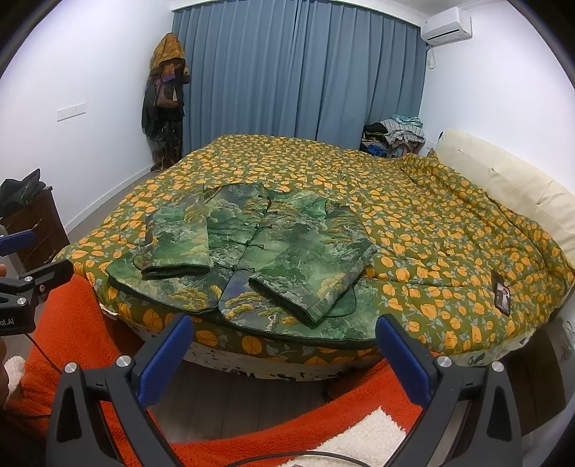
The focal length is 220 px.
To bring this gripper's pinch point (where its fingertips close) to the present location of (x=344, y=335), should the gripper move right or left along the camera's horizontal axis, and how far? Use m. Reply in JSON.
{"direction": "right", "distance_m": 0.097}

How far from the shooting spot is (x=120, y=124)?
58.93 inches

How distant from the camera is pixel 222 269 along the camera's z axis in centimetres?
40.9

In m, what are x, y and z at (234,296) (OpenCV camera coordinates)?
(-0.083, 0.081, 0.359)

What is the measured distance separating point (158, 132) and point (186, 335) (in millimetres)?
2675

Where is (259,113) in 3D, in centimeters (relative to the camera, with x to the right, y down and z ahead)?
(-27.3, -155.3, 219.6)

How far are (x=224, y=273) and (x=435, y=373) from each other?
0.377 metres

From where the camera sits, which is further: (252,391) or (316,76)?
(316,76)

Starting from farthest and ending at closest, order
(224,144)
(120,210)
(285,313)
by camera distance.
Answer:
1. (224,144)
2. (120,210)
3. (285,313)

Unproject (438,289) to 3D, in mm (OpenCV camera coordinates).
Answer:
(412, 108, 471)

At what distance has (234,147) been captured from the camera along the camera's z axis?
134.7cm

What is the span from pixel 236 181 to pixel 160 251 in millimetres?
555

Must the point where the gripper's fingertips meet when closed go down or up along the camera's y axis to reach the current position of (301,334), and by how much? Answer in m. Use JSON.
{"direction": "down", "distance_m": 0.098}

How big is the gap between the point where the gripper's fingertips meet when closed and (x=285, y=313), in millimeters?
237

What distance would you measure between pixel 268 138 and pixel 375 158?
920 millimetres

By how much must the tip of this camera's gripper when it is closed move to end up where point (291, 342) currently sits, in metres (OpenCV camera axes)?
(0.012, 0.113, 0.198)

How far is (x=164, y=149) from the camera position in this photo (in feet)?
7.203

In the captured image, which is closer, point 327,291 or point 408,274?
point 327,291

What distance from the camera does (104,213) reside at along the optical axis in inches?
57.78

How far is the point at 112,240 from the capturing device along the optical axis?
0.502 m

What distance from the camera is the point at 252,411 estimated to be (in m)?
0.598

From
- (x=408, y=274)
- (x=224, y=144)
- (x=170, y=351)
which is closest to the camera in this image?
(x=170, y=351)

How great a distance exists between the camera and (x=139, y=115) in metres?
1.723

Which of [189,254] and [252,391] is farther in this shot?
[252,391]

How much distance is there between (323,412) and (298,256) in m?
0.298

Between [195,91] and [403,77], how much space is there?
256.5 centimetres

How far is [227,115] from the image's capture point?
87.82 inches
